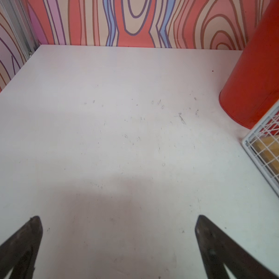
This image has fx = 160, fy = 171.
Prompt: To center the red cylinder at pixel (270, 60) on the gripper's axis, what sideways and vertical motion is required (centimeters)?
Response: right: 16.2, up: 8.1

Prompt: Report the distance the red cylinder at pixel (270, 60) lies ahead of the fingertips along the gripper's heading. (in centimeters)
Response: 11.7

